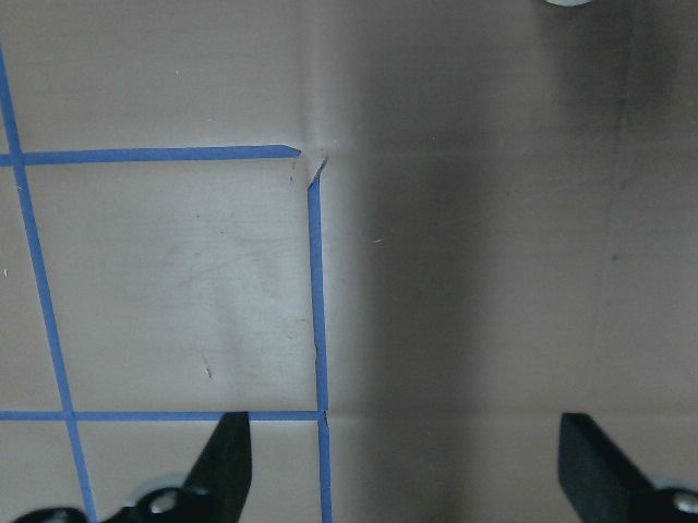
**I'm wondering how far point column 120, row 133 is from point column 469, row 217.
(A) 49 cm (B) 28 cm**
(B) 28 cm

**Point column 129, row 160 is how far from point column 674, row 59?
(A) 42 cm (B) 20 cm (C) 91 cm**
(A) 42 cm

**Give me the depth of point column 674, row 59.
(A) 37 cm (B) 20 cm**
(A) 37 cm

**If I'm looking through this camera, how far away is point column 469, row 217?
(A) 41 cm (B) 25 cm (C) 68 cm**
(A) 41 cm

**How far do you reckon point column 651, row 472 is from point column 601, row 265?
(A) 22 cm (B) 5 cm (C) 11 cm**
(A) 22 cm

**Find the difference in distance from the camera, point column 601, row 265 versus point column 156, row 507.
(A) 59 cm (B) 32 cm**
(B) 32 cm

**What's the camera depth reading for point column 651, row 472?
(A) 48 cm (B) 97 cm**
(A) 48 cm

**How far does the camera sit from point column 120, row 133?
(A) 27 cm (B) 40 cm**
(B) 40 cm

